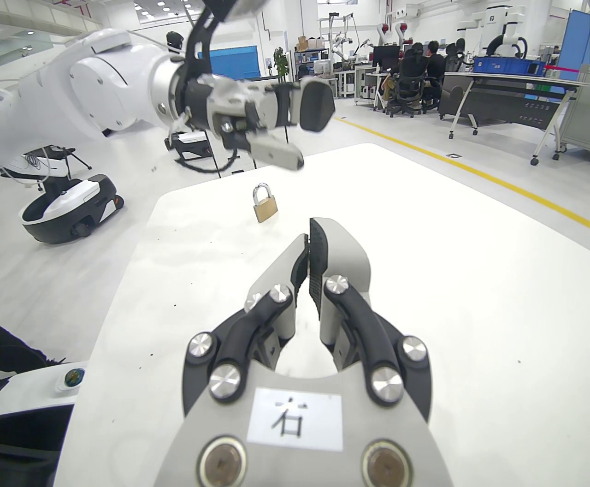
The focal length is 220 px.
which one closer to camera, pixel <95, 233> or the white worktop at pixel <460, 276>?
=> The white worktop at pixel <460, 276>.
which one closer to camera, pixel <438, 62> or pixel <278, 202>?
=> Pixel <278, 202>.
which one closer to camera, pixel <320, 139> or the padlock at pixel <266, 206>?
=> The padlock at pixel <266, 206>.
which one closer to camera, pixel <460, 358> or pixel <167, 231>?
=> Pixel <460, 358>.
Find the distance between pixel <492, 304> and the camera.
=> Around 21.2 centimeters.
